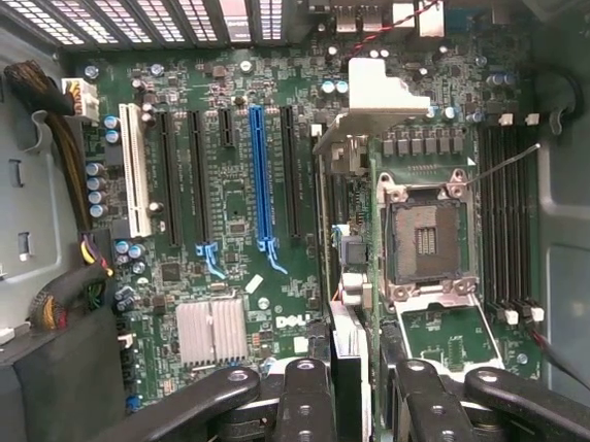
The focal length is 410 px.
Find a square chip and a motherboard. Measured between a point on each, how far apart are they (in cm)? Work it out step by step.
Square chip: at (425, 252), depth: about 29.7 cm
Motherboard: at (241, 230), depth: about 28.1 cm
Difference in the image plane: about 13.2 cm
Depth difference = 29.7 - 28.1 = 1.6 cm
Distance = sqrt(difference in the image plane^2 + depth difference^2) = sqrt(13.2^2 + 1.6^2) = 13.3 cm
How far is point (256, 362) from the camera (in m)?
0.288
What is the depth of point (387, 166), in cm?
29.2
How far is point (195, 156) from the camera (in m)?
0.268
